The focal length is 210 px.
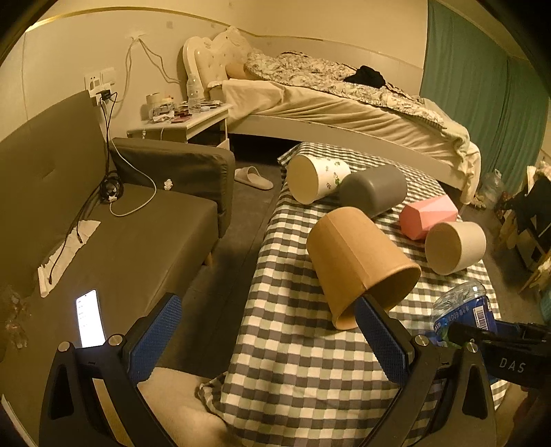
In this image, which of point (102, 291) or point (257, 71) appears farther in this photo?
point (257, 71)

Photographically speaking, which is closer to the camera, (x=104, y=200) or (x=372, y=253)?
(x=372, y=253)

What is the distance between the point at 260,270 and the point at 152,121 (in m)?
1.000

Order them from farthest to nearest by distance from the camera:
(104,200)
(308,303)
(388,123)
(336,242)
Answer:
1. (388,123)
2. (104,200)
3. (308,303)
4. (336,242)

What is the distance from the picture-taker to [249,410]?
12.2 centimetres

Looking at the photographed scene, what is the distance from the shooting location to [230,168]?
0.618m

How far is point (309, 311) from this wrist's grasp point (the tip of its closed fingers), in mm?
78

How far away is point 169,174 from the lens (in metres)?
0.648

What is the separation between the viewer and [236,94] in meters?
1.074

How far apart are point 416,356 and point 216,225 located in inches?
27.09

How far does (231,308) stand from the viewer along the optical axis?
0.684m

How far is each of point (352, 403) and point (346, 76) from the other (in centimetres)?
192.8

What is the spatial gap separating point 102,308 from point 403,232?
0.610 metres

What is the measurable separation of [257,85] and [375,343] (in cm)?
136.1

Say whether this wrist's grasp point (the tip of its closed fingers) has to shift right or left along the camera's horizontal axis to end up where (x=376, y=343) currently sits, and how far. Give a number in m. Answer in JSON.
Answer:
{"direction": "right", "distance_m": 0.051}

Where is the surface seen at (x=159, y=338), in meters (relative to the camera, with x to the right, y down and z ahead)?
(-0.049, 0.047, 0.080)

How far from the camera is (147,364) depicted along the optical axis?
2.53 inches

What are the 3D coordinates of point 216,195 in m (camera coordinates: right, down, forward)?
(-0.161, -0.128, 0.646)

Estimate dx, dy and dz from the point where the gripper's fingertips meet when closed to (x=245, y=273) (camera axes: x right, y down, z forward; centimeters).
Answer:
(-8.3, 10.7, 66.0)

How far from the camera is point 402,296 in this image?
0.553 feet

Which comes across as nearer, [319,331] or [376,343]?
[376,343]

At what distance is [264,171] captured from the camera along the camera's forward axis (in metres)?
1.341

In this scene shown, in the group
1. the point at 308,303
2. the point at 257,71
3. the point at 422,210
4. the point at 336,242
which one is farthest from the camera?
the point at 257,71

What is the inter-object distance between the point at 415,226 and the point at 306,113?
1.073 metres

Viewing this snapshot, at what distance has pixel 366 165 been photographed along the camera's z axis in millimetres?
413

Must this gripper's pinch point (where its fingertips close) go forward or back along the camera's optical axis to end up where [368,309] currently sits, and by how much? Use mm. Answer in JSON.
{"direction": "back", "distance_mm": 40}

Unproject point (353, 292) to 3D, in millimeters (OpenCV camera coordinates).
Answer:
(59, 38, 132)
